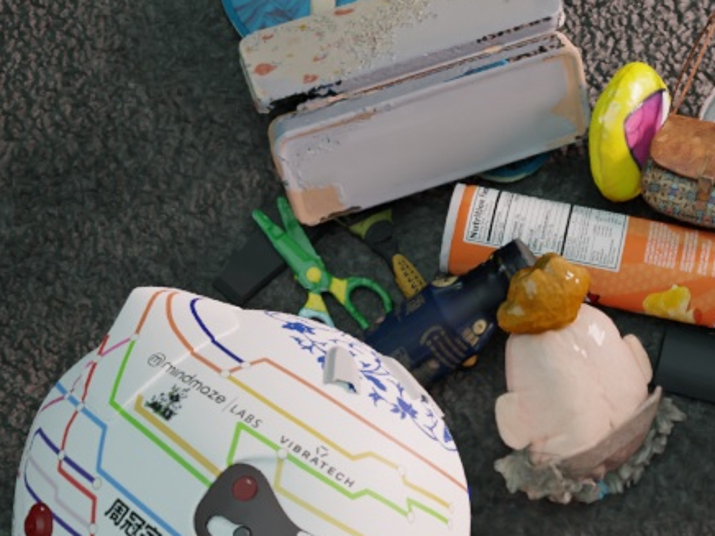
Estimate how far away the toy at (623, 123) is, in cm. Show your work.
Edge pixels: (646, 63), (602, 194)
Real size across the line of sight ≈ 9.4 cm
Apparent size = √((646 - 602)² + (194 - 63)²) = 138 px
Focal length ≈ 1500 px
Depth = focal length × real size / apparent size = 1500 × 9.4 / 138 = 102.2 cm
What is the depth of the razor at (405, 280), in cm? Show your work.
Edge pixels: (374, 211), (451, 370)
Real size across the line of sight ≈ 12.1 cm
Apparent size = √((451 - 374)² + (370 - 211)²) = 177 px
Depth = focal length × real size / apparent size = 1500 × 12.1 / 177 = 102.5 cm
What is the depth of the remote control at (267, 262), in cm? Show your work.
Edge pixels: (237, 305), (325, 223)
Real size across the line of sight ≈ 8.4 cm
Apparent size = √((325 - 237)² + (305 - 223)²) = 120 px
Depth = focal length × real size / apparent size = 1500 × 8.4 / 120 = 105.0 cm
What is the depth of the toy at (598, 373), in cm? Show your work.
Edge pixels: (562, 256), (562, 504)
Real size across the line of sight ≈ 15.7 cm
Apparent size = 504 - 256 = 248 px
Depth = focal length × real size / apparent size = 1500 × 15.7 / 248 = 95.0 cm
